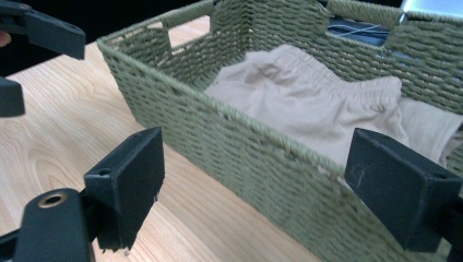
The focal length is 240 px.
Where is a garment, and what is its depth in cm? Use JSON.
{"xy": [306, 98], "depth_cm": 28.9}
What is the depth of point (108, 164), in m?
0.066
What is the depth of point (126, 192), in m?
0.066
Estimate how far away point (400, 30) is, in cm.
27.4
